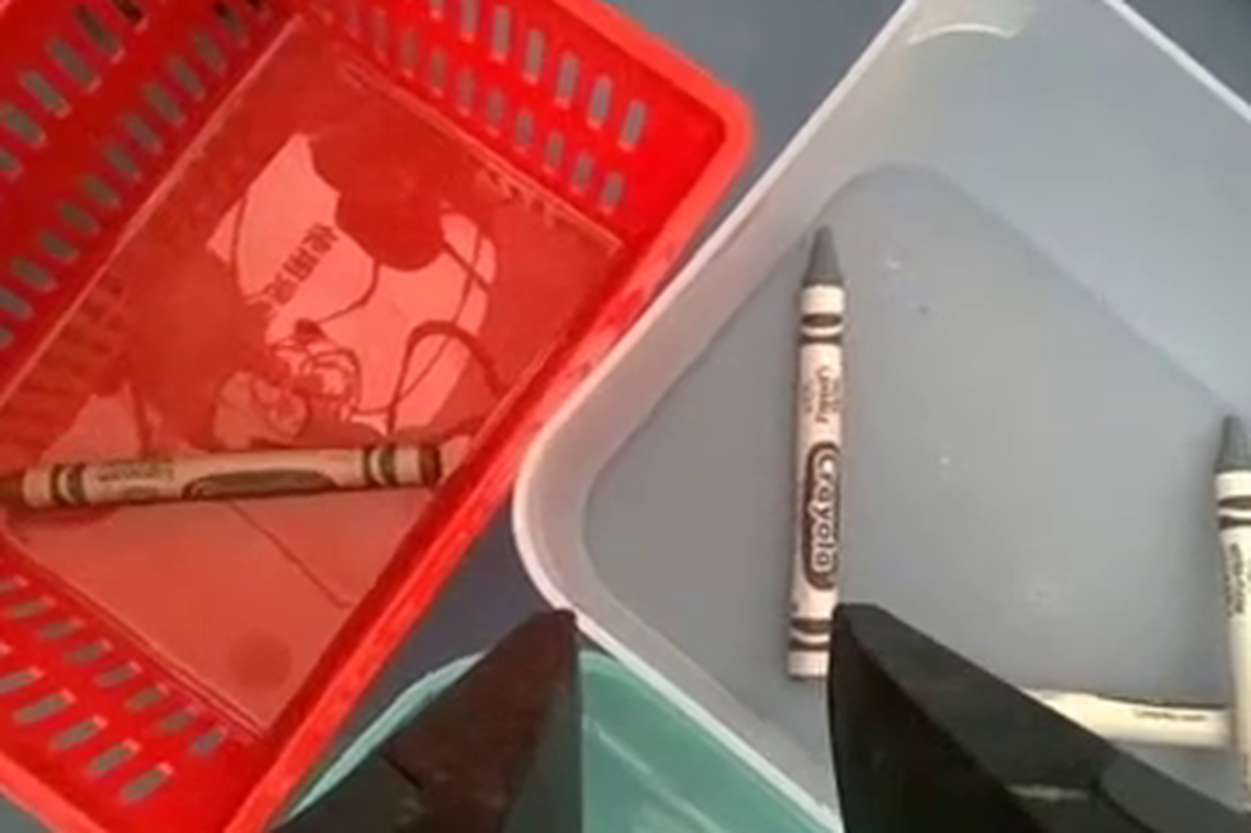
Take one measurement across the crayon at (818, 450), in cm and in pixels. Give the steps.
Physical size ~ 8.9 cm
Endpoints: (811, 678), (826, 229)
Apparent size = sqrt((826 - 811)**2 + (678 - 229)**2) = 449 px
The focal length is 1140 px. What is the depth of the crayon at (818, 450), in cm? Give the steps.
Distance = focal length * physical size / apparent size = 1140 * 8.9 / 449 = 22.6 cm
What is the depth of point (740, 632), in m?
0.22
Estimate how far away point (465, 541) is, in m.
0.17
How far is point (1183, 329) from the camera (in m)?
0.22
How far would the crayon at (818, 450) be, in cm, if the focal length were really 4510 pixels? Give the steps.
Distance = focal length * physical size / apparent size = 4510 * 8.9 / 449 = 89.4 cm
